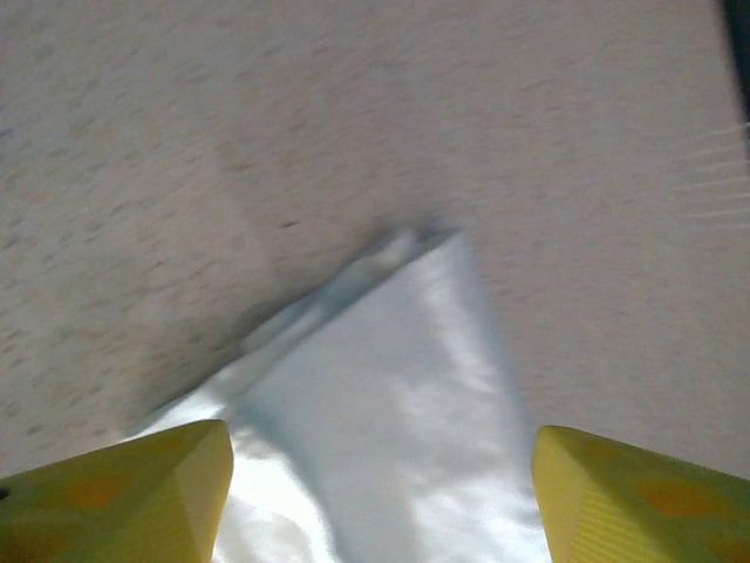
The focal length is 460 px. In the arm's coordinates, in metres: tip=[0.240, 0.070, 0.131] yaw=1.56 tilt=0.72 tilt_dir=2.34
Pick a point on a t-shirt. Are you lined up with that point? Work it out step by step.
T-shirt: at (399, 399)
Going straight down, the gripper lands at: (232, 361)
Gap right in the image: about 0.087 m
Gap up in the image: about -0.027 m
Image right, in the arm's axes = (cos(yaw), sin(yaw)) = (cos(1.56), sin(1.56)) = (0.011, 1.000)
Image up, in the arm's axes = (-sin(yaw), cos(yaw)) = (-1.000, 0.011)
Move = gap right * image right + gap up * image up = 0.087 * (0.011, 1.000) + (-0.027) * (-1.000, 0.011) = (0.028, 0.087) m
New position = tip + move = (0.240, 0.070) + (0.028, 0.087) = (0.268, 0.157) m
Length of the move = sqrt(0.028^2 + 0.087^2) = 0.091 m
Lined up (within 0.02 m)? 0.091 >= 0.02, so no
